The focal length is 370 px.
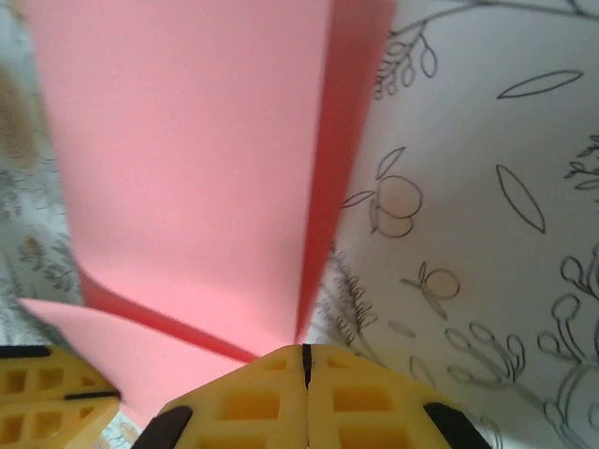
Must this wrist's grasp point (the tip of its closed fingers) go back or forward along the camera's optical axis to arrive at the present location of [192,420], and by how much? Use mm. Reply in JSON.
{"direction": "back", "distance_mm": 35}

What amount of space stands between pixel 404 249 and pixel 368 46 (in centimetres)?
4.1

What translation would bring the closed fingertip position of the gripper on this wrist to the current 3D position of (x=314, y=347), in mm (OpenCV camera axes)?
(2, -6, -7)

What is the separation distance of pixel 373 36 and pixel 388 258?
45mm

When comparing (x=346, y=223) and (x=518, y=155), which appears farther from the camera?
(x=346, y=223)

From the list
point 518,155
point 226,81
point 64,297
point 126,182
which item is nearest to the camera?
point 518,155

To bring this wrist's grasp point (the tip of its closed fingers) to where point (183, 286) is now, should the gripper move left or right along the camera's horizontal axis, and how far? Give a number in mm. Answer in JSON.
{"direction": "left", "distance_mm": 39}

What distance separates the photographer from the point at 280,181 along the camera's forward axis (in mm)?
84

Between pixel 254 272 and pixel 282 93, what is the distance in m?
0.047

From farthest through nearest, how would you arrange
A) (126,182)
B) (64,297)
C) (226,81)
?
(64,297) → (126,182) → (226,81)

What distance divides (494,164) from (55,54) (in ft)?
0.412

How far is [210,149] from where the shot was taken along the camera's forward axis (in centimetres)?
9.1

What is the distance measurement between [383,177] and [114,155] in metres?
0.083

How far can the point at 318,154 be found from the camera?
0.255 feet

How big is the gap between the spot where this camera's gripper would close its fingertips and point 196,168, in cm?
5.8

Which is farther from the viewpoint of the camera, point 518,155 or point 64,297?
point 64,297

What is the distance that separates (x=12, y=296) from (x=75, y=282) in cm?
8.6

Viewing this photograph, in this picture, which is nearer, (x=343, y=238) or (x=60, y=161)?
(x=343, y=238)

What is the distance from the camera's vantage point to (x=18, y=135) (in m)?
0.146

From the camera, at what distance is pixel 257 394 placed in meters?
0.071

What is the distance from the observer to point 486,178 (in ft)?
0.214

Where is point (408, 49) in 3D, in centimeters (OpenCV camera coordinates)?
(1.9, -3.1, 6.5)

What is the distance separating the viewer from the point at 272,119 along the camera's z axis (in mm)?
79

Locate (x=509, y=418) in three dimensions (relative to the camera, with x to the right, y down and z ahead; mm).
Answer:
(45, 42, 78)

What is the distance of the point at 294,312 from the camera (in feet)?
0.320

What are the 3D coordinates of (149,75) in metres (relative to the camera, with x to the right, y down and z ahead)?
(-0.039, -0.038, 0.093)

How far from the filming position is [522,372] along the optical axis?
7.4cm
